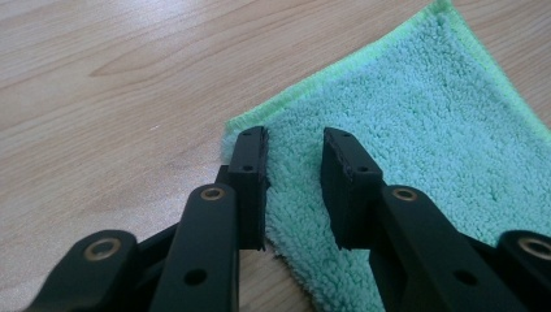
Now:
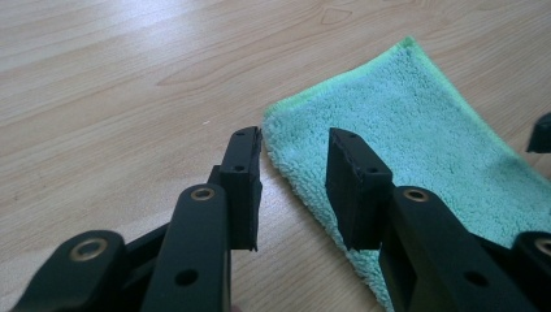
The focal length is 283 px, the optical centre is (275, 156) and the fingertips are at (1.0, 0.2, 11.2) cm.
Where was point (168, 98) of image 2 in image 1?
[104, 94]
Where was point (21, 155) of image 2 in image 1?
out of view
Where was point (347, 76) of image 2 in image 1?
[347, 63]
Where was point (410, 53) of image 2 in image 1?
[442, 23]
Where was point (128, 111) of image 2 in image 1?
[47, 113]
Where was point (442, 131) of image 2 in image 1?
[480, 138]
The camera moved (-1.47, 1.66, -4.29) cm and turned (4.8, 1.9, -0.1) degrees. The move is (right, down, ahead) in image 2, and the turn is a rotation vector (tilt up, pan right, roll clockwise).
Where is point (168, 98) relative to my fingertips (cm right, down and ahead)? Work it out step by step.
In image 1: (104, 94)
Lens distortion: small
Corrected for the turn = (104, 94) rotated by (-4.8, -1.9, 0.1) degrees = (94, 117)
Disparity in x = 94 − 168 = -74 px
Pixels from centre = 94 − 275 = -181 px
Depth = (focal length × move right − pixels from centre × move ahead) ÷ disparity = (283 × (-1.47) − (-181) × (-4.29)) ÷ (-74) = (-416.01 − 776.49) ÷ (-74) = -1192.5 ÷ (-74) = 16.1 cm
Right of the camera = (x − centre x) × depth ÷ focal length = (168 − 275) × 16.1 ÷ 283 = -6.1 cm
Down from the camera = (y − centre y) × depth ÷ focal length = (98 − 156) × 16.1 ÷ 283 = -3.3 cm
From the fingertips = (right, down, depth) − fingertips = (-6.1, -3.3, 16.1) − (1.0, 0.2, 11.2) = (-7.1, -3.5, 4.9) cm
If I closed now, would that point be between the fingertips? no
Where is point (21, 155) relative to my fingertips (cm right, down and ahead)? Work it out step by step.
In image 1: out of view, so can't triangulate
Depth by eye ≈ 13.4 cm
Right of the camera ≈ -12.2 cm
Down from the camera ≈ 0.0 cm
From the fingertips = (right, down, depth) − fingertips = (-12.2, 0.0, 13.4) − (1.0, 0.2, 11.2) = (-13.2, -0.2, 2.2) cm
If I closed now, would that point be between the fingertips? no
